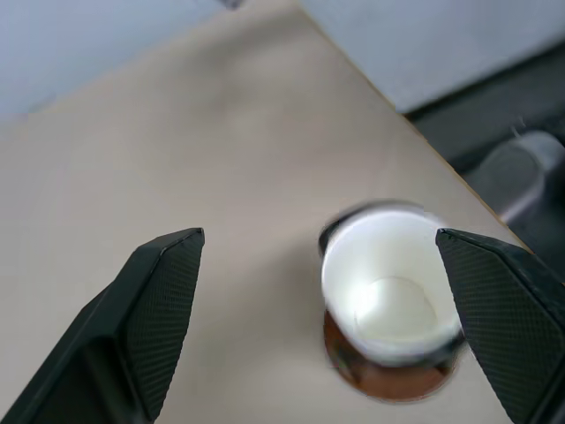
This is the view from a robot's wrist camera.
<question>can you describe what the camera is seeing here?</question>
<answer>a cup with a pale interior sits on a light beige tabletop, near the table's edge. two dark, ridged gripper fingers reach in from the lower corners, and the background past the table is blurry with pale and dark grey areas.</answer>
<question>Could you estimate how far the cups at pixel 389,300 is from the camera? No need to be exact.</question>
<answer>About 0.21 m.</answer>
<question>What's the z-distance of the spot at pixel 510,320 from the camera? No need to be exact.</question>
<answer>Around 0.07 m.</answer>
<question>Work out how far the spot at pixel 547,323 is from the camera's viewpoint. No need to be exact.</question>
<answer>It's 0.06 m away.</answer>
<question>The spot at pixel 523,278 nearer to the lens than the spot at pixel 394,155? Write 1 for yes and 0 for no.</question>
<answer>1</answer>
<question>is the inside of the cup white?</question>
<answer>yes, the inside of the cup is white.</answer>
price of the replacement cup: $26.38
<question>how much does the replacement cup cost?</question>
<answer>$26.38</answer>
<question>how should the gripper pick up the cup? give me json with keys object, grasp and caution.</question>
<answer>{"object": "cup", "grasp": "centre the open fingers around the cup and close gently on its sides", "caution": "keep it upright and don't push it toward the table edge"}</answer>
